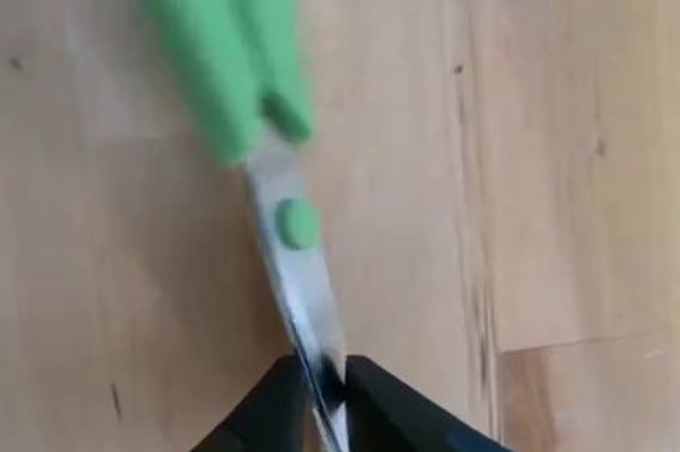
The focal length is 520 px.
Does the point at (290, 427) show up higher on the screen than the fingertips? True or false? false
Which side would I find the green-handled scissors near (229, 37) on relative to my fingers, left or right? left
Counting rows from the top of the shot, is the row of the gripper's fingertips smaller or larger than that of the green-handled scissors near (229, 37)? larger
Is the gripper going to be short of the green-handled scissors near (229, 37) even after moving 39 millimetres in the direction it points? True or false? false
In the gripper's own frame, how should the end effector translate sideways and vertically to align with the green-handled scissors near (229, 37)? left: 20 millimetres, up: 67 millimetres
